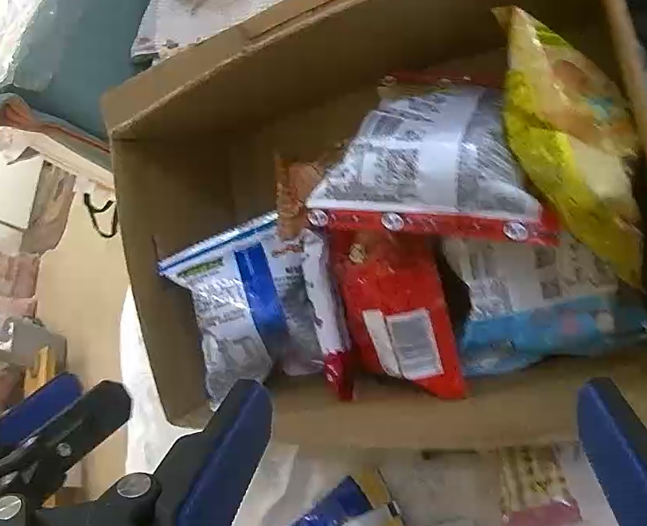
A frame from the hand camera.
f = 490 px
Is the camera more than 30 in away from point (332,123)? no
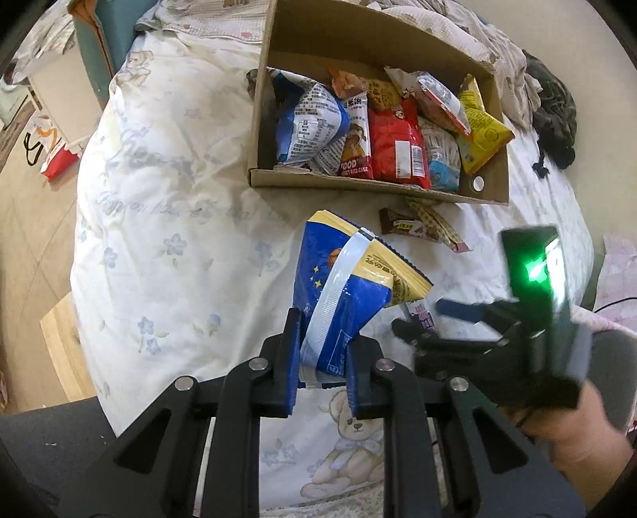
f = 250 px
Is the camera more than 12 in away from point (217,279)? no
